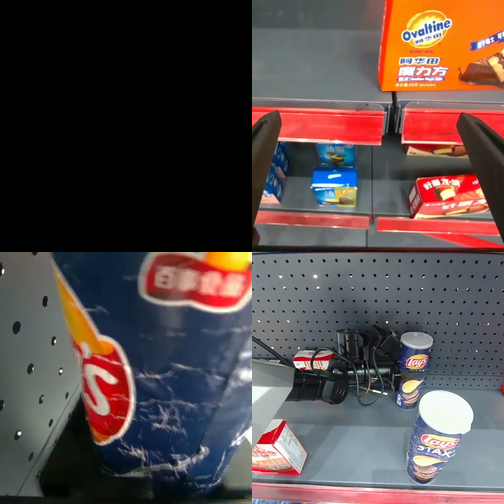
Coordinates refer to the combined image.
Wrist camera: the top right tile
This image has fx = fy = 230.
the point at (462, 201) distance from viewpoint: 511 mm
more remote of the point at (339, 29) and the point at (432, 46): The point at (339, 29)
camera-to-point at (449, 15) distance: 188 mm
